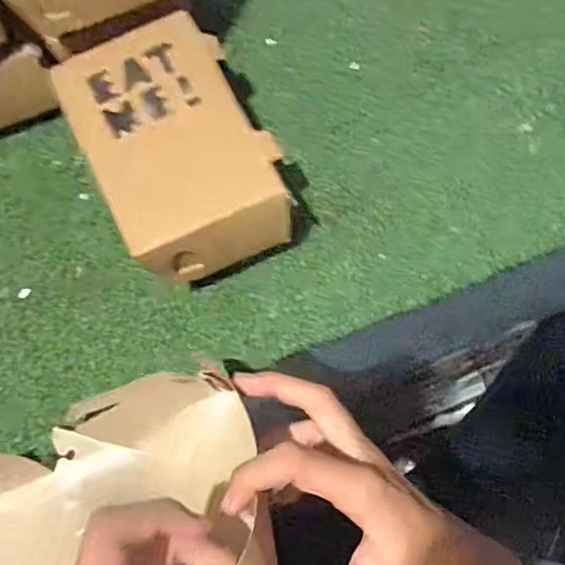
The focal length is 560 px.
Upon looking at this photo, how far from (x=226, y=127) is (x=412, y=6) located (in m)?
0.178

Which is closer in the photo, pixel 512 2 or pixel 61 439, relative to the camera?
pixel 61 439

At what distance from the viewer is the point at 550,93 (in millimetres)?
388

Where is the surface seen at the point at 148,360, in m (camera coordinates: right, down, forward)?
(-0.082, 0.050, 0.369)

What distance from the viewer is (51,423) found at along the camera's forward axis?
0.372 metres

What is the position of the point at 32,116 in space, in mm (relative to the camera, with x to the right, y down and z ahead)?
(-165, -108, 445)

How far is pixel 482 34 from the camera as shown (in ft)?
1.350

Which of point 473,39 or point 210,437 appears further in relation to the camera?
point 473,39

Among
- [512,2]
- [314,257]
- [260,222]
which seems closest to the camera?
[260,222]

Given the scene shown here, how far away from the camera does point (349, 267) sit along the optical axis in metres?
0.370

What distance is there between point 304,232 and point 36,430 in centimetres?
21.0

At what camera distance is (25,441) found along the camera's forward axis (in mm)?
370

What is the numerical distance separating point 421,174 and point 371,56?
0.318 feet

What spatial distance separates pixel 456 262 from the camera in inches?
14.08

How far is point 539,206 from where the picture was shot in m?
0.361

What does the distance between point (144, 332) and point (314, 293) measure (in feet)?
0.361

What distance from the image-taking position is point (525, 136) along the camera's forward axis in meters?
0.382

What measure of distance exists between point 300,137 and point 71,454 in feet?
0.836

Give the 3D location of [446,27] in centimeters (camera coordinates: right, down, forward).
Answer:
(11.8, -17.7, 41.7)

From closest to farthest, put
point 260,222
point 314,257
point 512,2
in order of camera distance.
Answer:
1. point 260,222
2. point 314,257
3. point 512,2

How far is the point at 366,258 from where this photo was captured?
37.0 cm

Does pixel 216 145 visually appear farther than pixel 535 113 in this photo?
No

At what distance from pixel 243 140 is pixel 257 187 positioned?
32 mm
